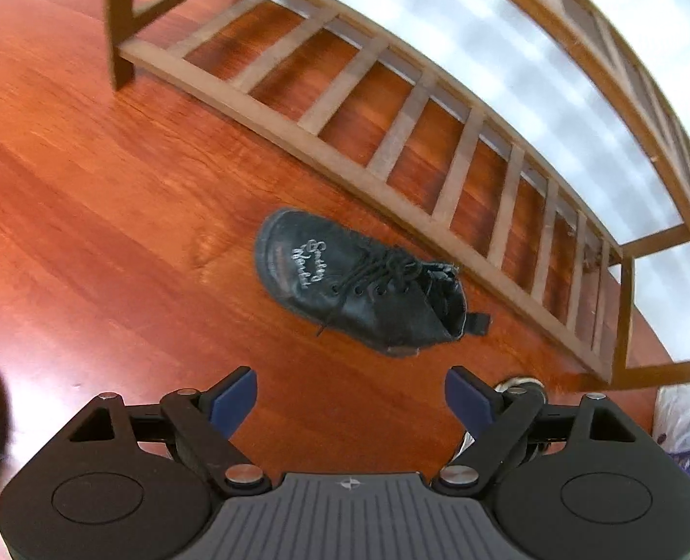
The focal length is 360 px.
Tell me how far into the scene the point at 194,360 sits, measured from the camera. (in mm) 253 millimeters.
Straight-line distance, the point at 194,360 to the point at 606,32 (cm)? 43 centimeters.
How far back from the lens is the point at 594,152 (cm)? 37 centimeters.
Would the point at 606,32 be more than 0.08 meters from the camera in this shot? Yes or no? Yes.
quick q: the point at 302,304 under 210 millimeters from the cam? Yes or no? No.
